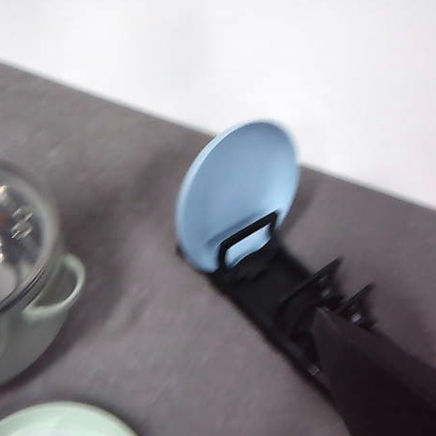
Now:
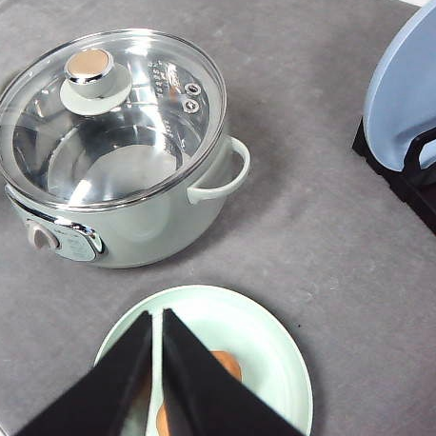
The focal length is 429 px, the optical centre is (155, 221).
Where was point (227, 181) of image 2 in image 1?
[66, 295]
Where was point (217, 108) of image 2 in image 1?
[50, 228]
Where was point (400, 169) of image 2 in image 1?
[213, 270]
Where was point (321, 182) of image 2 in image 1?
[154, 284]
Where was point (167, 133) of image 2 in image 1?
[3, 251]
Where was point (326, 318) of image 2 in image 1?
[171, 417]
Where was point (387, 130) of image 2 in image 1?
[200, 236]
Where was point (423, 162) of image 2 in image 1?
[230, 262]
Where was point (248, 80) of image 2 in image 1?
[83, 195]
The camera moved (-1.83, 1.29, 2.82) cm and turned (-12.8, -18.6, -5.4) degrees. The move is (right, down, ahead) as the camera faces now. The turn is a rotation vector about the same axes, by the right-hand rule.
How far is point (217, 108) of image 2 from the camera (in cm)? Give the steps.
Same point in image 1: (50, 228)
Lens distortion: small
Without the rotation = (50, 228) rotated by (12.8, 18.6, 5.4) degrees = (195, 128)
Parallax in x = 195 - 217 = -22 px
Pixels from centre = 195 - 155 = 40 px
Depth = (focal length * move right - pixels from centre * move ahead) / parallax = (429 * (-1.83) - 40 * 2.82) / (-22) = (-785.07 - 112.8) / (-22) = -897.87 / (-22) = 40.8 cm
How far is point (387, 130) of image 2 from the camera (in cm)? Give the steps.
Same point in image 1: (200, 236)
Lens distortion: small
Without the rotation = (200, 236) rotated by (12.8, 18.6, 5.4) degrees = (357, 147)
Parallax in x = 357 - 387 = -30 px
Pixels from centre = 357 - 155 = 202 px
Depth = (focal length * move right - pixels from centre * move ahead) / parallax = (429 * (-1.83) - 202 * 2.82) / (-30) = (-785.07 - 569.64) / (-30) = -1354.71 / (-30) = 45.2 cm
